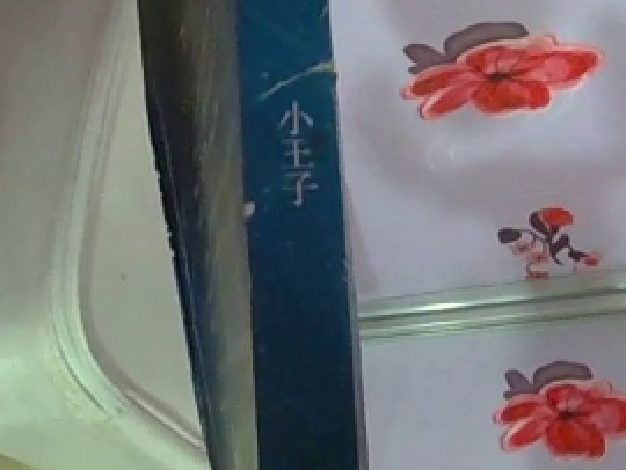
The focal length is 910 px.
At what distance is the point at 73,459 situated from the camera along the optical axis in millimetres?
409

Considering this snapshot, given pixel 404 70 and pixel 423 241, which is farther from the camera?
pixel 423 241

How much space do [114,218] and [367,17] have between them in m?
0.239

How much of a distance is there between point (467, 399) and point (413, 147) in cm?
26.2

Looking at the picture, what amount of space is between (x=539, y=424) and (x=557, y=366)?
2.11 inches

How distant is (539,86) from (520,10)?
0.069m

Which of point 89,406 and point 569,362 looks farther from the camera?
point 569,362

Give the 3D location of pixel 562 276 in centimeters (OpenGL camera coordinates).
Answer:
(21.4, -3.6, -78.3)

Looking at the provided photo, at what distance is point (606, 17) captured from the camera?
52.6 centimetres

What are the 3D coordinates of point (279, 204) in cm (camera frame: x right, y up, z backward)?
(-0.3, 0.2, -7.8)

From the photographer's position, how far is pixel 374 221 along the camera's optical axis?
721 millimetres

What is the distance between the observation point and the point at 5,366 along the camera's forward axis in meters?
0.343

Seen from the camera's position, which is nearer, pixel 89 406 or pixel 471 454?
pixel 89 406

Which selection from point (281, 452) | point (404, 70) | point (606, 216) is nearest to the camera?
point (281, 452)

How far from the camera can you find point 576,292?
2.572 ft

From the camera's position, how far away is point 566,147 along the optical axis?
2.067ft

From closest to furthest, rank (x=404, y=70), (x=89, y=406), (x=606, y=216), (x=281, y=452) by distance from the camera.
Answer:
(x=281, y=452) → (x=89, y=406) → (x=404, y=70) → (x=606, y=216)

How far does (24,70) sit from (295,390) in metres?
0.355

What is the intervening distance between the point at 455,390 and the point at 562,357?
3.77 inches

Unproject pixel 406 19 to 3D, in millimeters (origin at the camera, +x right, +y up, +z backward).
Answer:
(54, 124, -534)

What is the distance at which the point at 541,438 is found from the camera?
74.9 centimetres

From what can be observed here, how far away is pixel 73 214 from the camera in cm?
34.5

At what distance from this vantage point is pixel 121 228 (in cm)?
36.3
